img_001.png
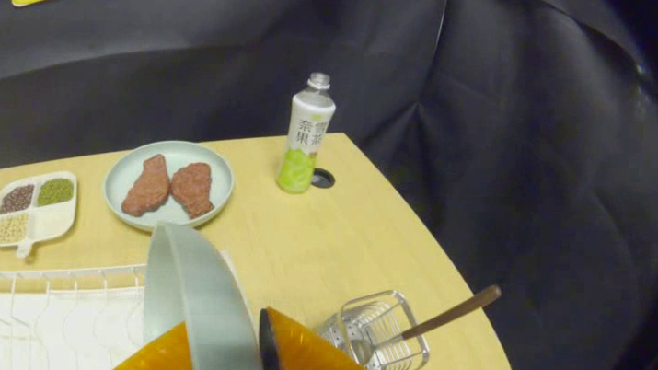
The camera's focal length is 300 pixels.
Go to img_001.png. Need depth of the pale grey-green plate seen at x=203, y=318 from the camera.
86 mm.
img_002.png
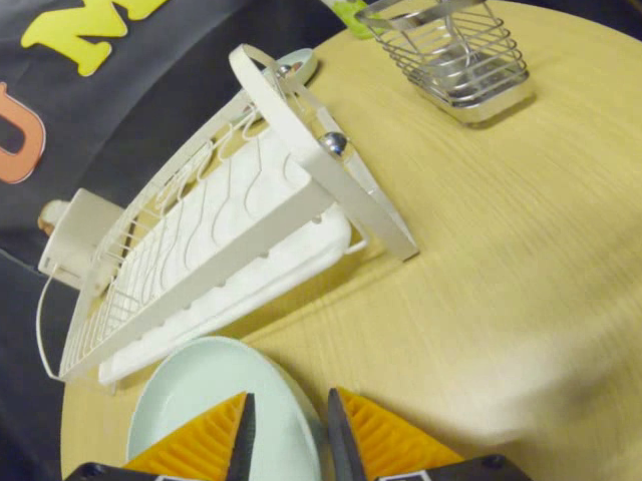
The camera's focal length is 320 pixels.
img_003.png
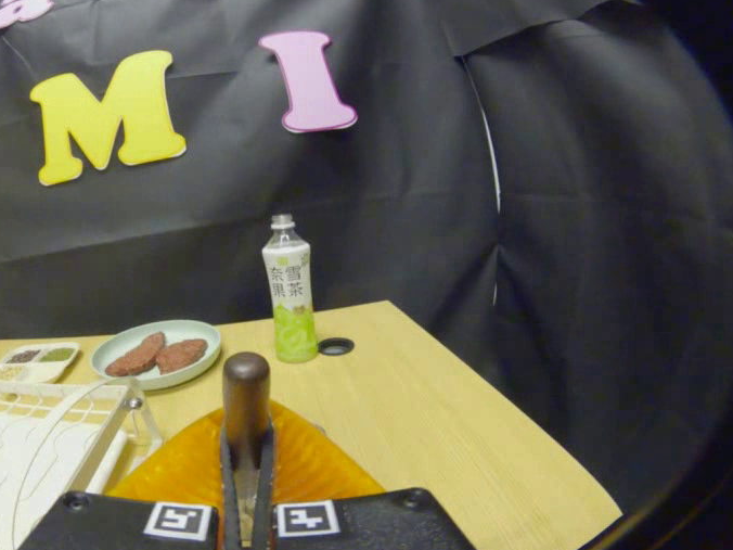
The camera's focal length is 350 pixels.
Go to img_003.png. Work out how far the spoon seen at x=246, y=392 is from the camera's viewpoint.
94 mm.
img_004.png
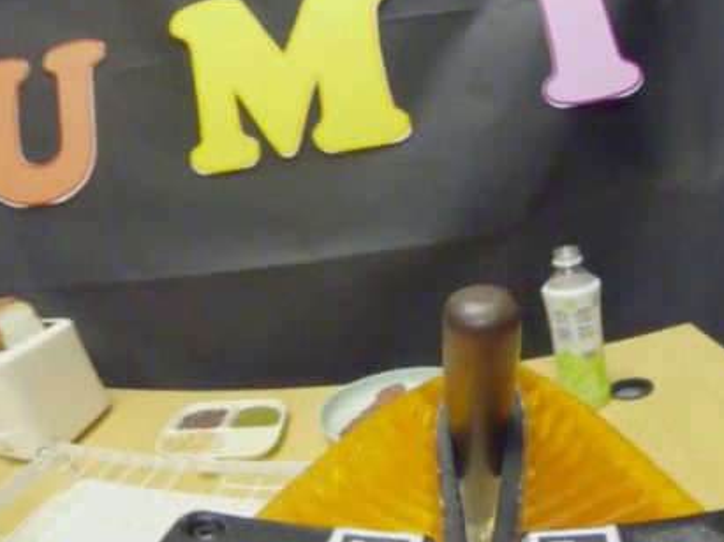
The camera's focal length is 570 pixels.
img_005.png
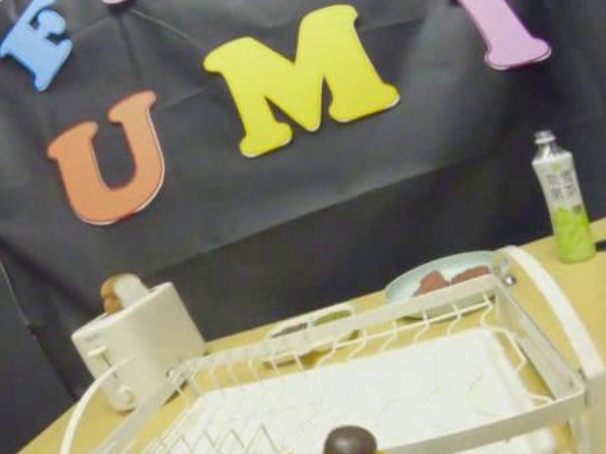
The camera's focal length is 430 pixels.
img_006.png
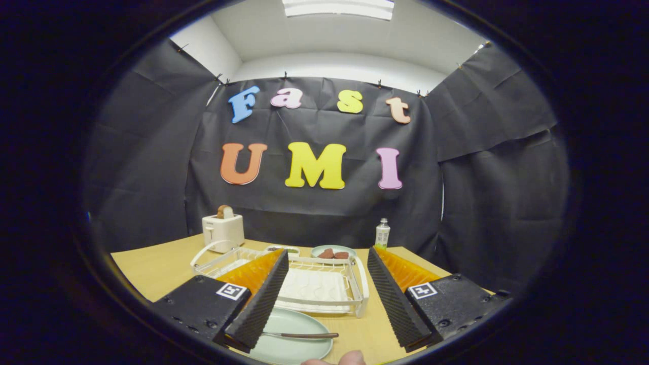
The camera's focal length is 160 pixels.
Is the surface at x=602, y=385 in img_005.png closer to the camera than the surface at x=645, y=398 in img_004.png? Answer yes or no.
Yes.
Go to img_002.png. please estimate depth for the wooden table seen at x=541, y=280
122 mm.
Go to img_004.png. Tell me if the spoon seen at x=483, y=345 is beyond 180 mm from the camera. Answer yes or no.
No.
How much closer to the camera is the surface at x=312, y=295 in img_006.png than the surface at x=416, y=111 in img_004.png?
509 mm.
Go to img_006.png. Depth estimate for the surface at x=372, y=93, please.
1116 mm.
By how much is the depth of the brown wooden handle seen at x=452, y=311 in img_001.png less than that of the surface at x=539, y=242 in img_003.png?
528 mm.
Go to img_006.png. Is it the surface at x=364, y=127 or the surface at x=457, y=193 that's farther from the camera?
The surface at x=364, y=127.
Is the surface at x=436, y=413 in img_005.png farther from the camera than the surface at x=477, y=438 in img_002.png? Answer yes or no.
Yes.
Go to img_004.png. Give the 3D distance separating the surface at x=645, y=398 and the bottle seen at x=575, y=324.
134 mm.
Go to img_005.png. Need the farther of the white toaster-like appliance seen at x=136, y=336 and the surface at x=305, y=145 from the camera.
The surface at x=305, y=145.
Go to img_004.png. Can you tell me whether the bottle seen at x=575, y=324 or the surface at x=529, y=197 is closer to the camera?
The bottle seen at x=575, y=324.
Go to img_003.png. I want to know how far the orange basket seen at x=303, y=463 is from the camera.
94 mm.
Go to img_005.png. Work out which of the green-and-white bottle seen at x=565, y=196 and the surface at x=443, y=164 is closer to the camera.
The green-and-white bottle seen at x=565, y=196.
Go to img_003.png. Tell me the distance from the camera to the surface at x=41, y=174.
472 mm.
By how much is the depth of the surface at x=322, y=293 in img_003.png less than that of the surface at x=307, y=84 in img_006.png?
265 mm.
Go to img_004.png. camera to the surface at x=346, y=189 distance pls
861 mm.
